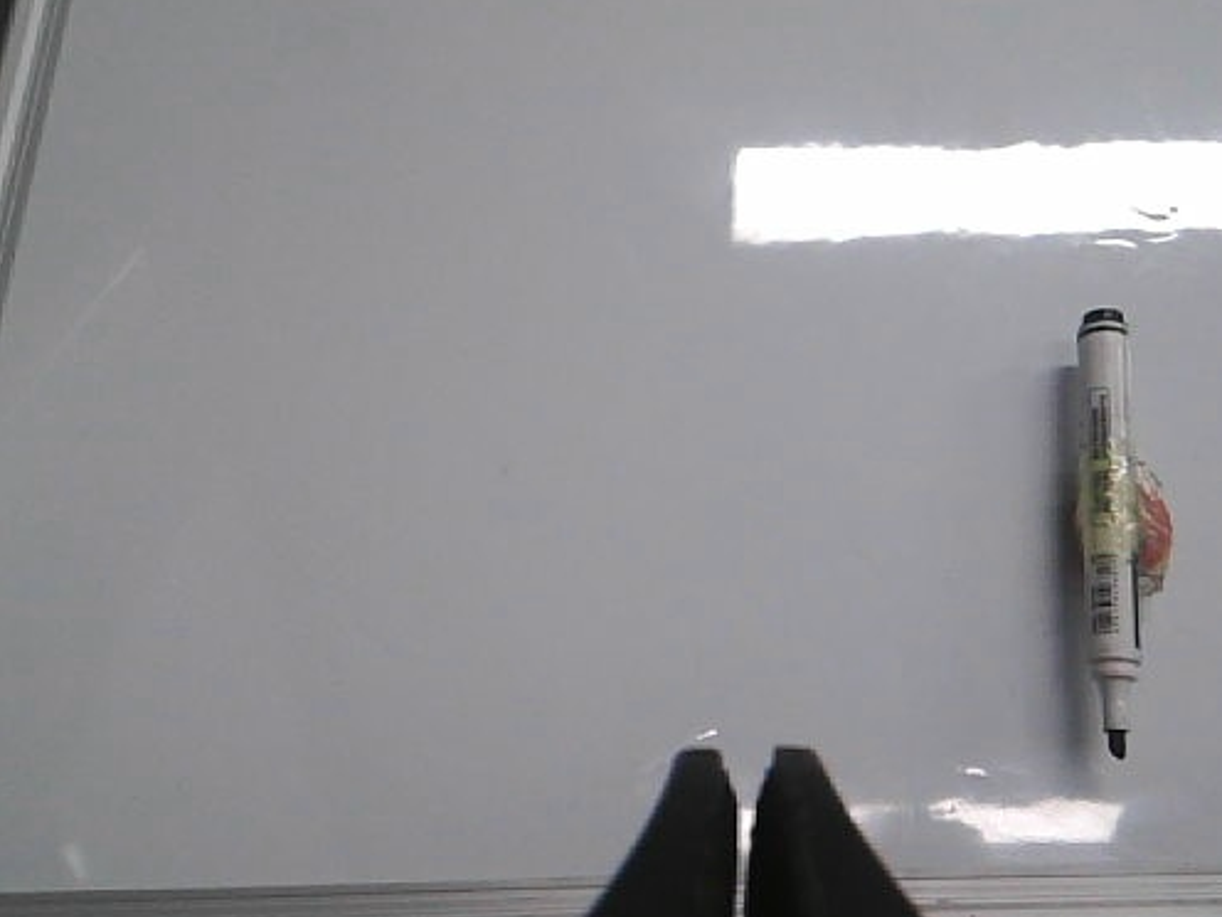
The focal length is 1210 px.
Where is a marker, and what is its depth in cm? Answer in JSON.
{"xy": [1107, 489], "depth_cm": 35.4}
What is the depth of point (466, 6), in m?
0.430
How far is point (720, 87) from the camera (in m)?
0.425
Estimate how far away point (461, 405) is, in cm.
37.5
